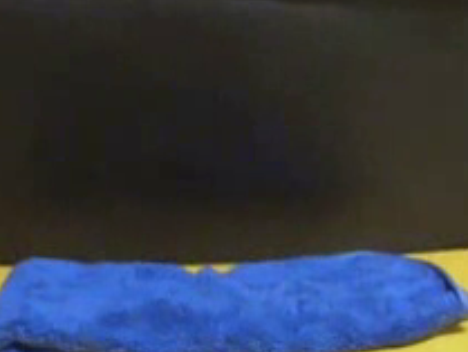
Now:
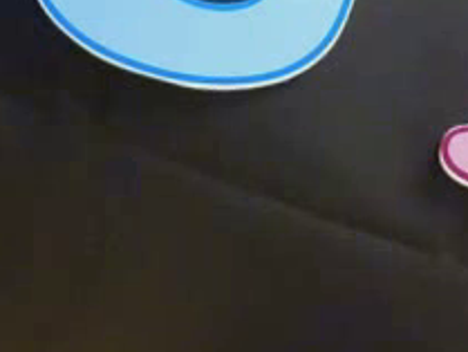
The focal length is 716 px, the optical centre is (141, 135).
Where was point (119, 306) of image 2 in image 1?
out of view
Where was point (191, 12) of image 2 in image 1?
out of view
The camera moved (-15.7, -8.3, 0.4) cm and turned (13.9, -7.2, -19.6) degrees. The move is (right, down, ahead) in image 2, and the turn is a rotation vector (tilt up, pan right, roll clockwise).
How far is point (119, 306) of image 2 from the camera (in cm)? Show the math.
Same point in image 1: out of view, so can't triangulate
Depth by eye ≈ 61.1 cm
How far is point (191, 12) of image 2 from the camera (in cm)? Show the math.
Same point in image 1: out of view, so can't triangulate
Depth by eye ≈ 58.6 cm
